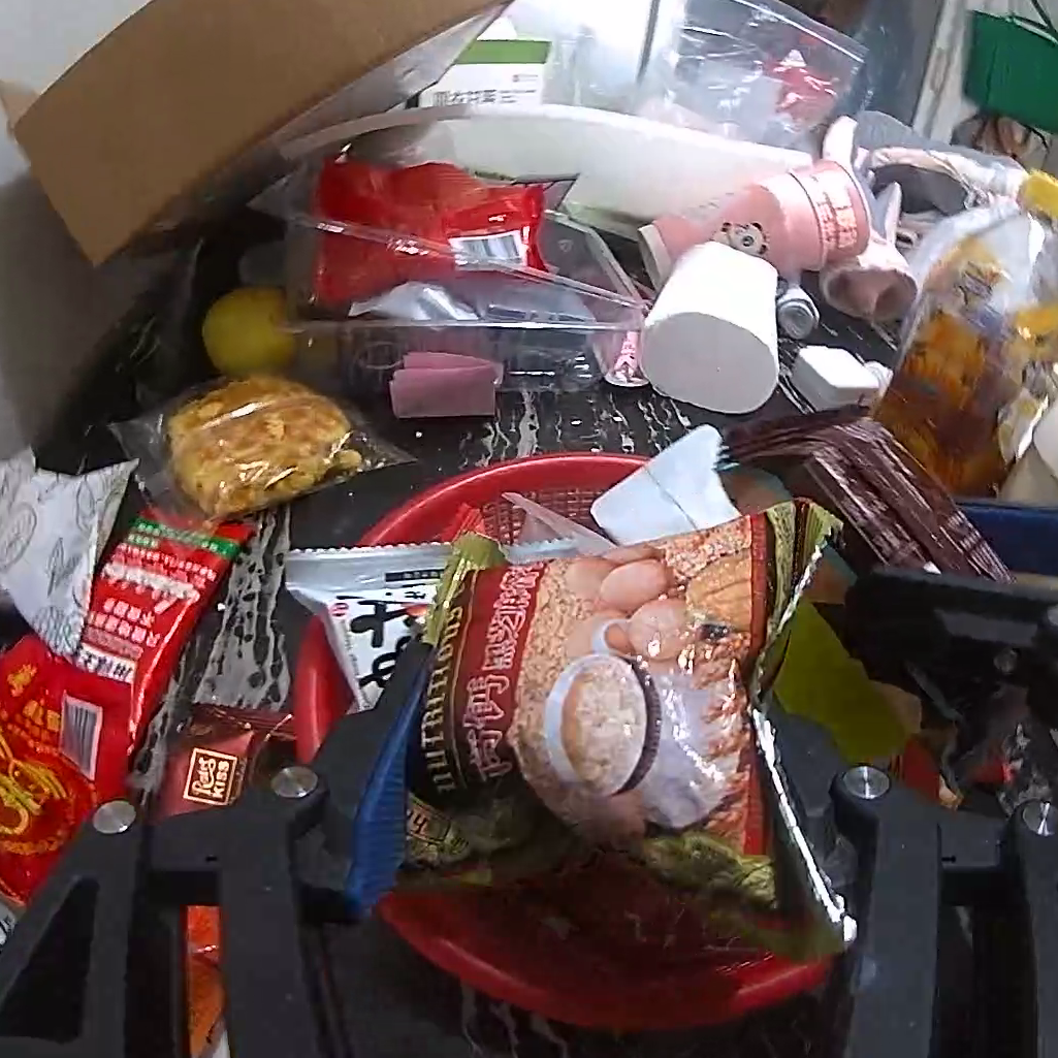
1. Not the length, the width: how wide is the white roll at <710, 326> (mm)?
Roughly 73 millimeters.
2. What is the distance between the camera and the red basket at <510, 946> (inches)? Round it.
4 inches.
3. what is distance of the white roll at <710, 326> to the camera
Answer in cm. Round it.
I'd estimate 34 centimeters.
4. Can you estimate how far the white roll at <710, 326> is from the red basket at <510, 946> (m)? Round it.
approx 0.31 meters
